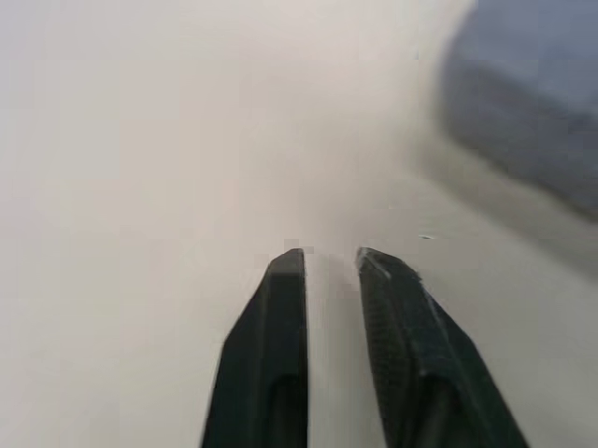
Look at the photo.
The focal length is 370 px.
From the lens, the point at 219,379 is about 60 millimeters away.
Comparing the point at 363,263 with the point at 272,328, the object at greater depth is the point at 363,263.
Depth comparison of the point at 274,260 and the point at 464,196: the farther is the point at 464,196.
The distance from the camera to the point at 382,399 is 76 millimeters.
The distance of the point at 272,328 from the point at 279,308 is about 4 millimeters.
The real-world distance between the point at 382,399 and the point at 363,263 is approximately 30 millimeters.
